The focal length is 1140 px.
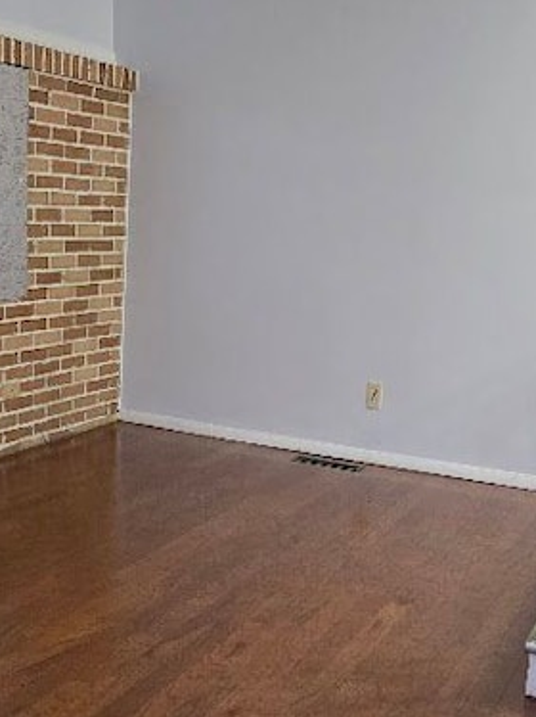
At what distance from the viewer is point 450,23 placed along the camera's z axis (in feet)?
16.3

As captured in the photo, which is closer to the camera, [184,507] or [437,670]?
[437,670]

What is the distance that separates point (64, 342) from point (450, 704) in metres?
3.07

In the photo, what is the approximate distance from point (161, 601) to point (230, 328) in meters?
2.34

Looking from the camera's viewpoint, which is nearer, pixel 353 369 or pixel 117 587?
pixel 117 587

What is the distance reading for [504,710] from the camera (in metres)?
2.78

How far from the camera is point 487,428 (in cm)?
504

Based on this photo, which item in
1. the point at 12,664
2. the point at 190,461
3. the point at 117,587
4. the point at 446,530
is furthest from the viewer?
the point at 190,461

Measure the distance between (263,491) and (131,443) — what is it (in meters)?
0.96

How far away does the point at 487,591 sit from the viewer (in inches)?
142

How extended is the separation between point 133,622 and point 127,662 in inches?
10.5

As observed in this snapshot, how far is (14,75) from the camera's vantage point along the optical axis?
482 centimetres

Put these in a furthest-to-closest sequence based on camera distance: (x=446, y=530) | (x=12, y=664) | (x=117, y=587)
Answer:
(x=446, y=530) → (x=117, y=587) → (x=12, y=664)

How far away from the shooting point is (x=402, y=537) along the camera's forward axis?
4138 mm

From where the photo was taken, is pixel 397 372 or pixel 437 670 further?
pixel 397 372

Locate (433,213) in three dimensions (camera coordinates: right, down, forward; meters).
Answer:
(0.73, -0.63, 5.06)

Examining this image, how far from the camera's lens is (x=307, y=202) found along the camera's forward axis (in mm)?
5305

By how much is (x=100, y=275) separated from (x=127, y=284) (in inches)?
8.3

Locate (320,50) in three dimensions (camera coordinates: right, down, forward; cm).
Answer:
(24, -136, 521)

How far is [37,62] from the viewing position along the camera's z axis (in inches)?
194

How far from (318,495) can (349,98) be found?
180 cm

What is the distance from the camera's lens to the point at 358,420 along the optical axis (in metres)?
5.29

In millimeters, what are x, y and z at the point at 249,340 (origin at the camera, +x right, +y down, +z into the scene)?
(-85, -81, 5490)
